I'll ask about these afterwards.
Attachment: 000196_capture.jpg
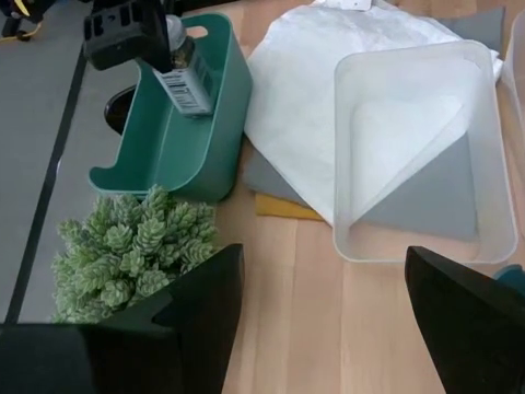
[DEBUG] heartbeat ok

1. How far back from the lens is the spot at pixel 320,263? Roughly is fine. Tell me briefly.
About 34 cm.
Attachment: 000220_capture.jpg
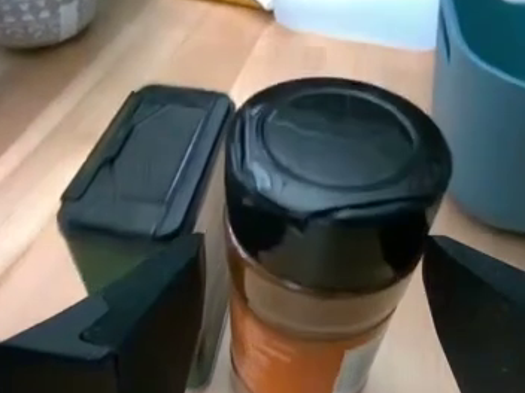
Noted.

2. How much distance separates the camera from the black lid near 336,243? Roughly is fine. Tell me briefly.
Depth: 8 cm.
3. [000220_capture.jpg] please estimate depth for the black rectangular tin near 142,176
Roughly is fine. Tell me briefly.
12 cm or so.
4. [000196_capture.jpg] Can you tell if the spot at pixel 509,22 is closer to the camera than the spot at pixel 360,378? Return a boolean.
False
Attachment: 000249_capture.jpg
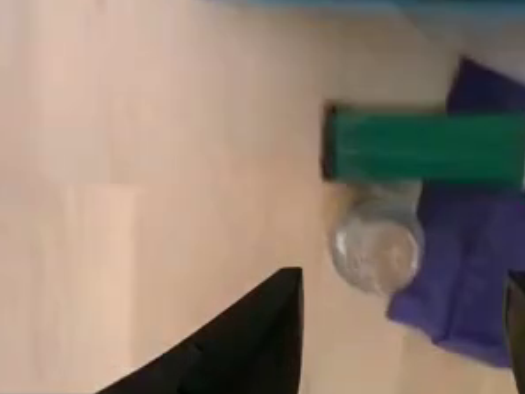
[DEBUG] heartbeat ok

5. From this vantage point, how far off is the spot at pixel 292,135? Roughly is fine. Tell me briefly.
Looks like 28 cm.
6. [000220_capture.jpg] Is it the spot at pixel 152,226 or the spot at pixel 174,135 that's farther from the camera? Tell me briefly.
The spot at pixel 174,135.
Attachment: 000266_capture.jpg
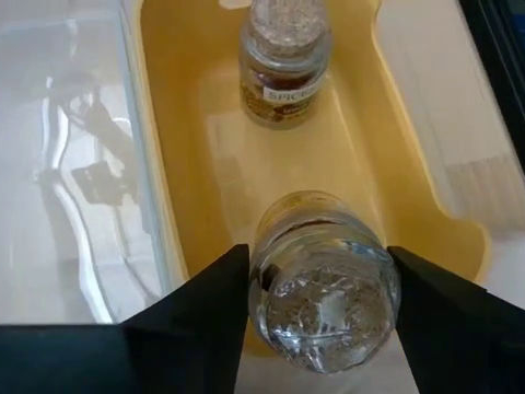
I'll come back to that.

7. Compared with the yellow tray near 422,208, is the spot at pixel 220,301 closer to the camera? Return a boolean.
True
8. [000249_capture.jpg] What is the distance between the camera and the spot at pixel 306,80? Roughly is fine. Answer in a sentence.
I'd say 27 cm.
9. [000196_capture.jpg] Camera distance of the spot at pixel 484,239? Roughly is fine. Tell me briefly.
28 cm, roughly.
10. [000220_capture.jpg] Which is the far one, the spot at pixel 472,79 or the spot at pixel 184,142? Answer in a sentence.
The spot at pixel 472,79 is the farther one.
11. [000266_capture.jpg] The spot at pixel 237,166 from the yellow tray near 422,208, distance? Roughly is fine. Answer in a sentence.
The distance is about 9 cm.
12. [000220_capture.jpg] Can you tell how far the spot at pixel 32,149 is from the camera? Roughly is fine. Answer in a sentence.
Its depth is about 25 cm.
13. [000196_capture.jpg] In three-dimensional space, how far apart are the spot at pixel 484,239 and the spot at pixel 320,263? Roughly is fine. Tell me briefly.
14 cm
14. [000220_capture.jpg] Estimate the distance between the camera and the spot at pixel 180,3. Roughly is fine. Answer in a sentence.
It's about 36 cm away.
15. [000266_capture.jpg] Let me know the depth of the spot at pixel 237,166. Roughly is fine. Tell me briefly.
18 cm from the camera.
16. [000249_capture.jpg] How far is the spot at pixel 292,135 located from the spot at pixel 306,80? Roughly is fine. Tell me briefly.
Just about 3 cm.
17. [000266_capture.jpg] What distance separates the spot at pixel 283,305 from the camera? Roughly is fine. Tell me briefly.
Roughly 8 cm.
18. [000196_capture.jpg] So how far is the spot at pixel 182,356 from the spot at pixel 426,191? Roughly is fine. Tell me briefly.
31 cm or so.
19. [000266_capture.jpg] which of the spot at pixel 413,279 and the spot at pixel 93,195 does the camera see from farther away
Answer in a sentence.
That's the spot at pixel 93,195.
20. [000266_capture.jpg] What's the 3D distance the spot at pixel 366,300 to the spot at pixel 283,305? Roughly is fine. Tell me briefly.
Looks like 2 cm.
